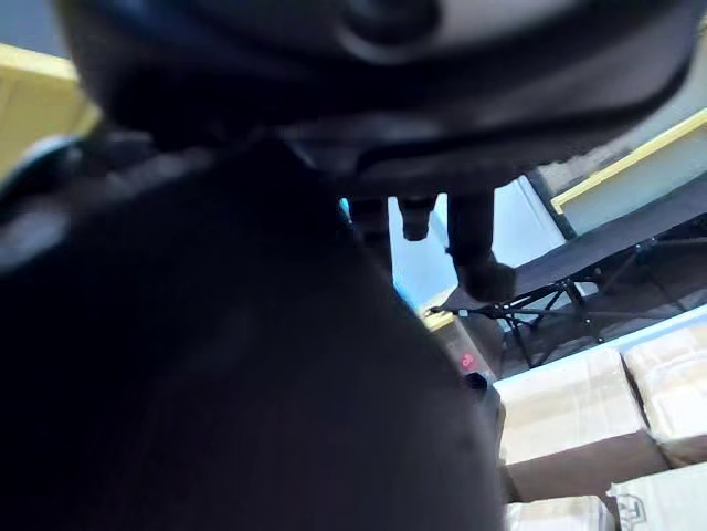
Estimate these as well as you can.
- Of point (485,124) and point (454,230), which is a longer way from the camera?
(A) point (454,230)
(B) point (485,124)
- (A) point (454,230)
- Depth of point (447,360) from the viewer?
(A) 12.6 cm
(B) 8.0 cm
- (B) 8.0 cm
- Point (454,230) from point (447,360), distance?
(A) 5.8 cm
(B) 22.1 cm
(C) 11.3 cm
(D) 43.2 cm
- (A) 5.8 cm
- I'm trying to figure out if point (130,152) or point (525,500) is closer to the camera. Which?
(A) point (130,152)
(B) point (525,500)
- (A) point (130,152)
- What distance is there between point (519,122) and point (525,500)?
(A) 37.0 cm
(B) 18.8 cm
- (A) 37.0 cm
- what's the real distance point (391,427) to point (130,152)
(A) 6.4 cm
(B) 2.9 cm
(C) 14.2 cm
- (A) 6.4 cm
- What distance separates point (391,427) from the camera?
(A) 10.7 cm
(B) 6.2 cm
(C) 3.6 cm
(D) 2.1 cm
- (B) 6.2 cm
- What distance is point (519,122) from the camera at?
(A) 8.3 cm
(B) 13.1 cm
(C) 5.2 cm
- (C) 5.2 cm
